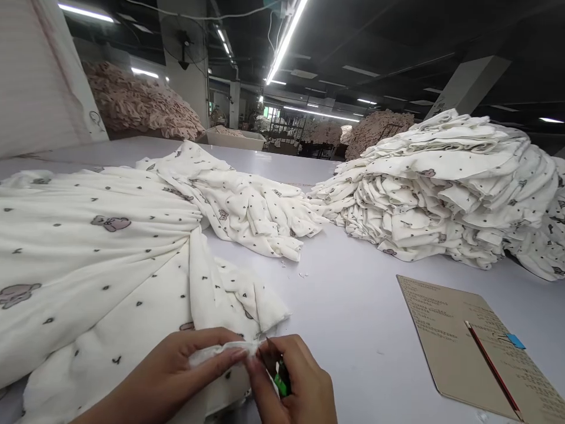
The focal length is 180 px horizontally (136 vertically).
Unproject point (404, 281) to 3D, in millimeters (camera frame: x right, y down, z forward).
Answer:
(361, 273, 535)

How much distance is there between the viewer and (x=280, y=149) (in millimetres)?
5640

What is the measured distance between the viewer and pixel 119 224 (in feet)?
1.12

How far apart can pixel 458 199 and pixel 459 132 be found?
248mm

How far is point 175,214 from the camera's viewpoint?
0.44 m

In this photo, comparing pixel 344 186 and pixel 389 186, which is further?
pixel 344 186

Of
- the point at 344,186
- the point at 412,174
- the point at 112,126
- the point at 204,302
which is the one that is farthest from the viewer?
the point at 112,126

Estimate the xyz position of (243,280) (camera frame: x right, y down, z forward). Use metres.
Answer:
(-0.083, 0.197, 0.405)

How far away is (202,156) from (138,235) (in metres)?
0.48

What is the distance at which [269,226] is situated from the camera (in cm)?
59.9

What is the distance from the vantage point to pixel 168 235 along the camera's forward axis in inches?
16.22

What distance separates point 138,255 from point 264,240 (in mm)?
304

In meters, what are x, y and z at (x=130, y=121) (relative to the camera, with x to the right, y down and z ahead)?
(-1.962, -1.572, 2.427)

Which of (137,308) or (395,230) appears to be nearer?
(137,308)

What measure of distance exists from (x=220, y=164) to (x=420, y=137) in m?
0.66

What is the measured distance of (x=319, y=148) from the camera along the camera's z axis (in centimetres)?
617.4

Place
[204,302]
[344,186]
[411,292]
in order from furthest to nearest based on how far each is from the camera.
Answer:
[344,186] → [411,292] → [204,302]

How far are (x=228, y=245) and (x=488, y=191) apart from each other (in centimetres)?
73.6

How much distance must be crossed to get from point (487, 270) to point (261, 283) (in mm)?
857

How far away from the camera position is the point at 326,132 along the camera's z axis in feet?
18.56

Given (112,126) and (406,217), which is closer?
(406,217)

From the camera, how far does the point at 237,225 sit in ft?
1.97

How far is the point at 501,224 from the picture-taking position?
52.7 cm
